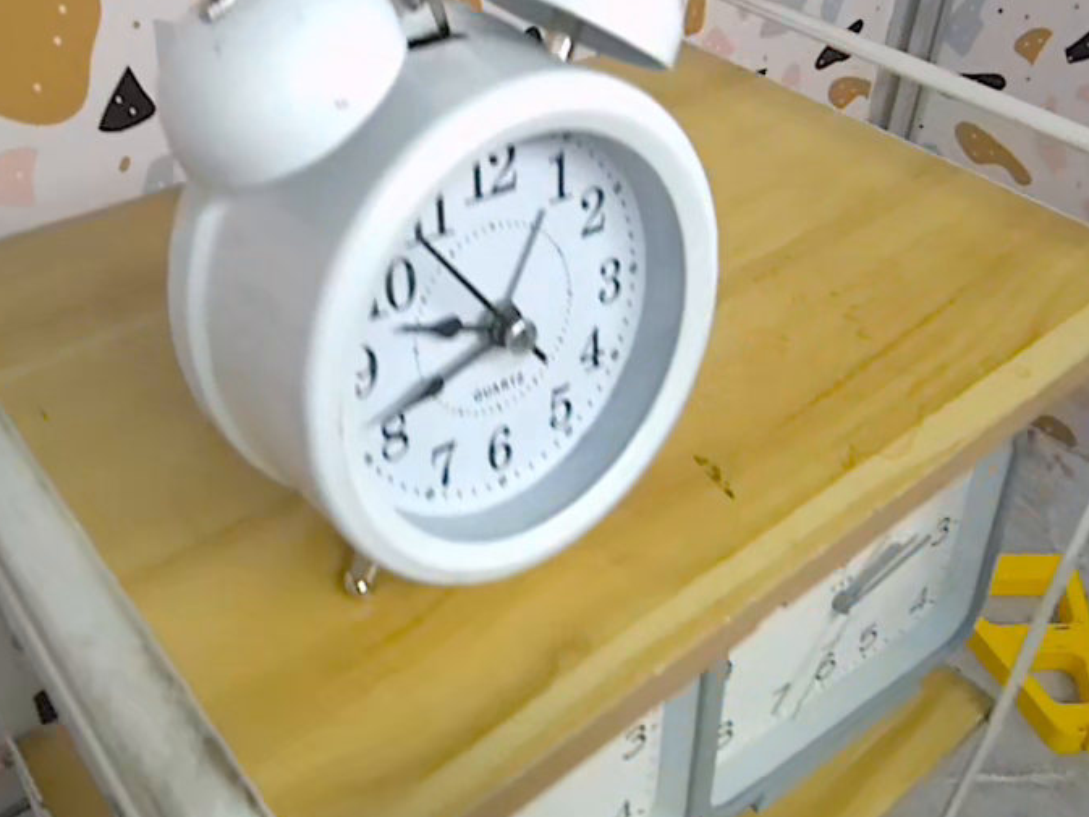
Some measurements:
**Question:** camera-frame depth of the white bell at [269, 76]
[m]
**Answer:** 0.137 metres

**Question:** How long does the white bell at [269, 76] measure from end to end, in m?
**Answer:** 0.034 metres

